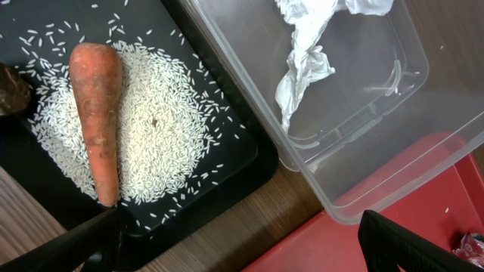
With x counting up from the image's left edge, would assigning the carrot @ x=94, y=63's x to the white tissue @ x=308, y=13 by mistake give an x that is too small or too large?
too small
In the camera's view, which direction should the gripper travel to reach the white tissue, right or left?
right
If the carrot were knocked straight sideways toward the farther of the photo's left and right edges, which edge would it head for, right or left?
right
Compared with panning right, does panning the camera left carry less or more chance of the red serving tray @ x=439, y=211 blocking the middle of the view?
less
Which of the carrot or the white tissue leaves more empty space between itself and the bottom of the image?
the white tissue
